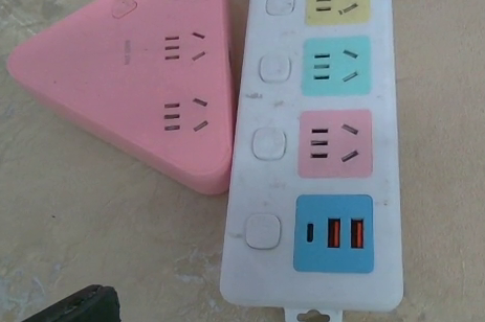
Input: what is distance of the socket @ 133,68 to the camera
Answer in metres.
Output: Somewhere near 0.214 m.
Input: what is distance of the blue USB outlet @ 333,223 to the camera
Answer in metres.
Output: Somewhere near 0.178 m.
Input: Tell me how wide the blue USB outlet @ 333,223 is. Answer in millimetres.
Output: Close to 33 mm.
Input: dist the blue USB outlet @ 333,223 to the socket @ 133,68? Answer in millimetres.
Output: They're about 132 mm apart.
